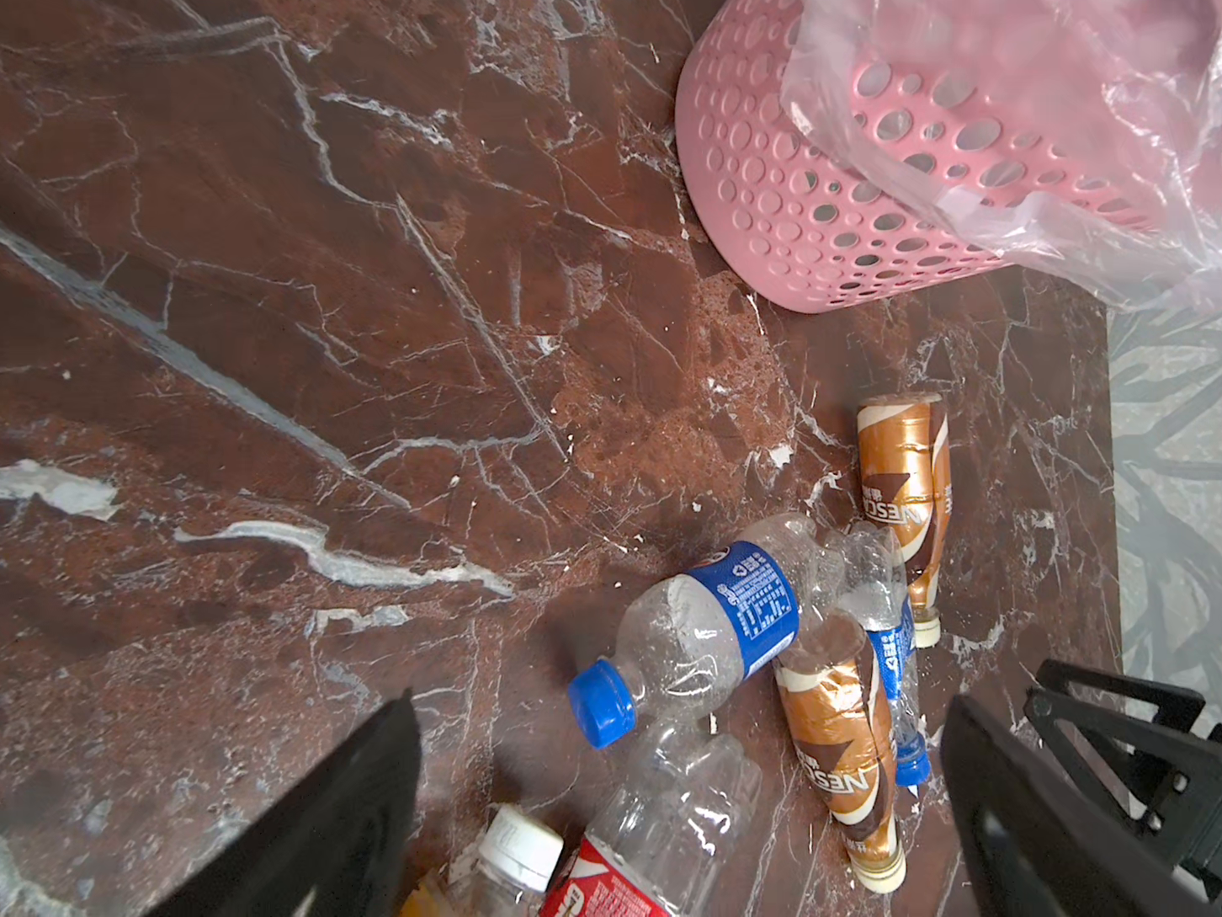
Please tell me how long the blue-labelled bottle at pixel 713,620 is. Tell me briefly.

Probably 5.8 inches.

What is the distance between the blue-labelled bottle at pixel 713,620 and the dark blue label at pixel 746,582, measured point to point? Tell me briefly.

They're about 1.1 inches apart.

